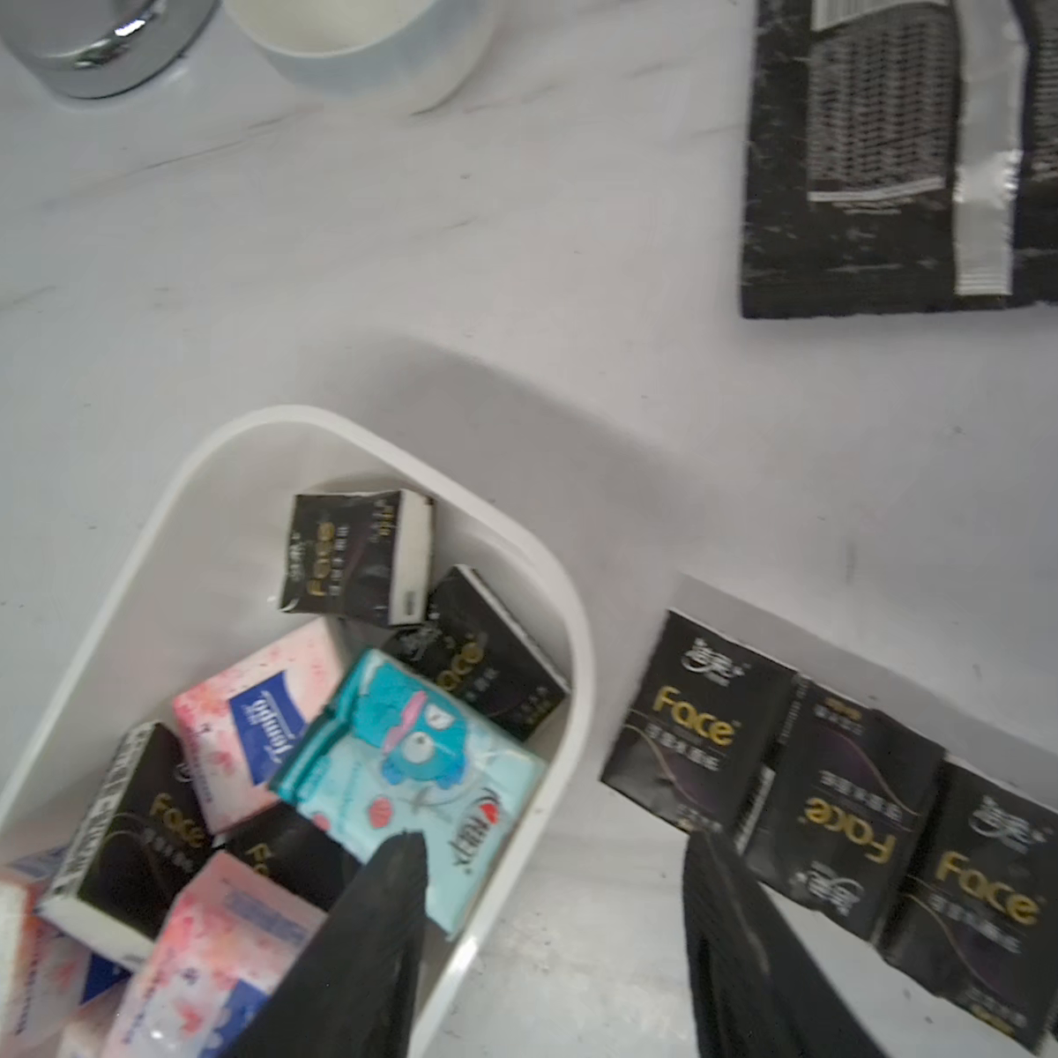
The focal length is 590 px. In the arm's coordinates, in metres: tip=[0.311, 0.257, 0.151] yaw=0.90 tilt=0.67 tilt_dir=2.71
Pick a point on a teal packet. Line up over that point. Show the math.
Teal packet: at (408, 761)
Where the gripper would land: (623, 751)
Offset right in the image ≈ -0.064 m
Offset up in the image ≈ 0.000 m
Image right, in the arm's axes = (cos(yaw), sin(yaw)) = (cos(0.90), sin(0.90)) = (0.622, 0.783)
Image up, in the arm's axes = (-sin(yaw), cos(yaw)) = (-0.783, 0.622)
Move = offset right * image right + offset up * image up = -0.064 * (0.622, 0.783) + 0.000 * (-0.783, 0.622) = (-0.040, -0.050) m
New position = tip + move = (0.311, 0.257) + (-0.040, -0.050) = (0.271, 0.207) m
Length of the move = sqrt((-0.040)^2 + (-0.050)^2) = 0.064 m
Already lined up (within 0.02 m)? 0.064 >= 0.02, so no
